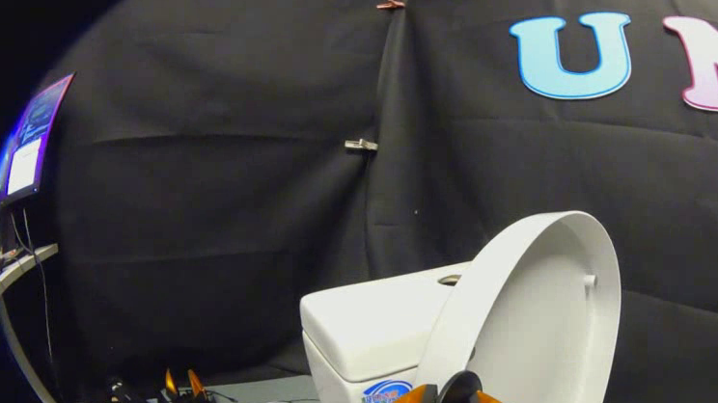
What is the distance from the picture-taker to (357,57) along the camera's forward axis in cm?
111.0

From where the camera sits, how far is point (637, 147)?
1.494 feet

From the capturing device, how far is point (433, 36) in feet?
3.352

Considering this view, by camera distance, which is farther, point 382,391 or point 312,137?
point 312,137

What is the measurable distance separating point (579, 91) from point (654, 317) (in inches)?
24.41

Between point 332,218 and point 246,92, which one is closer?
point 246,92

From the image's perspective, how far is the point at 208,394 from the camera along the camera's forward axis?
0.911m

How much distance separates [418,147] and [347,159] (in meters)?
0.254

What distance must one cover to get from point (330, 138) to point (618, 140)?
0.881 metres

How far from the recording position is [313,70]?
104.4 cm

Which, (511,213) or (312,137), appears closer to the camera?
(511,213)

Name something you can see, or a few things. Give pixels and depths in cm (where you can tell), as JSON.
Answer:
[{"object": "tank", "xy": [370, 329], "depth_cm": 21.2}, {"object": "toilet lid", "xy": [548, 324]}]

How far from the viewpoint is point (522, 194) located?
0.716m

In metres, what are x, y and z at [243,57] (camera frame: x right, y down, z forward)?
(-0.432, -0.570, 0.924)

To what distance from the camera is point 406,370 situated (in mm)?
205

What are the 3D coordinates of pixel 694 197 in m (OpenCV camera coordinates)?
(0.601, -0.054, 0.342)

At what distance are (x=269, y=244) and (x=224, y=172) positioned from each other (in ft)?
1.032

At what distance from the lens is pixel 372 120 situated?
3.832 feet
